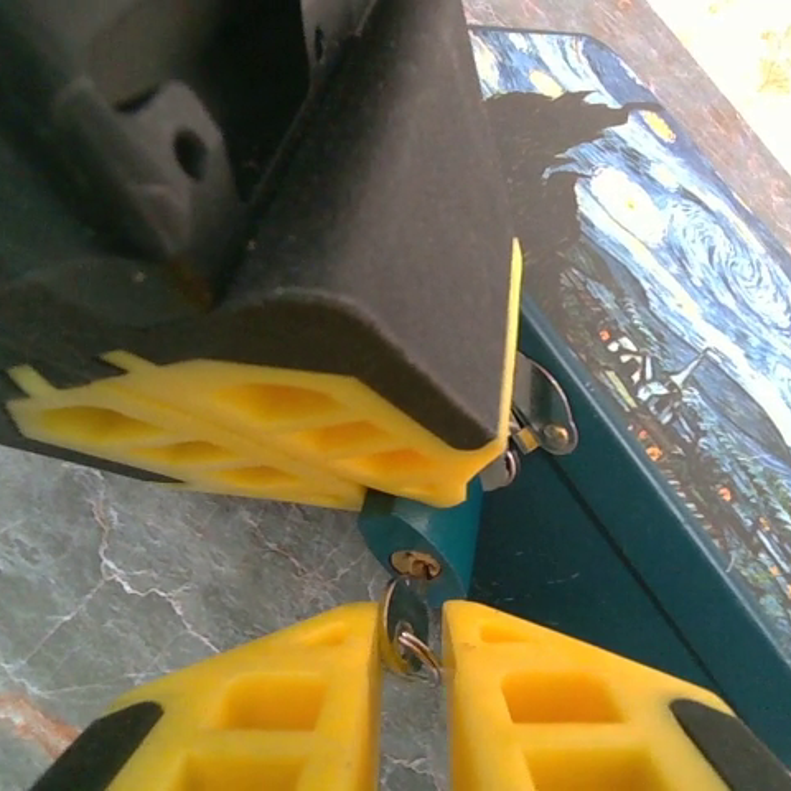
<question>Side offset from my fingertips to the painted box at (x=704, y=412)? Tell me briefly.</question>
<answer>5.9 cm right, approximately.</answer>
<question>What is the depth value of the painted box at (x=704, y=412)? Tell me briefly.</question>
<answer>13.1 cm from the camera.</answer>
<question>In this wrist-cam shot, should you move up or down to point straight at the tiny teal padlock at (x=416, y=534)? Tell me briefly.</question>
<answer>That's a move up.</answer>
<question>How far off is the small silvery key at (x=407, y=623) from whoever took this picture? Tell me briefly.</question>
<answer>9.3 cm, roughly.</answer>
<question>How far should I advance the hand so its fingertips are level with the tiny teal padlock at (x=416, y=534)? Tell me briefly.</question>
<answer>About 0.7 cm along the axis.</answer>
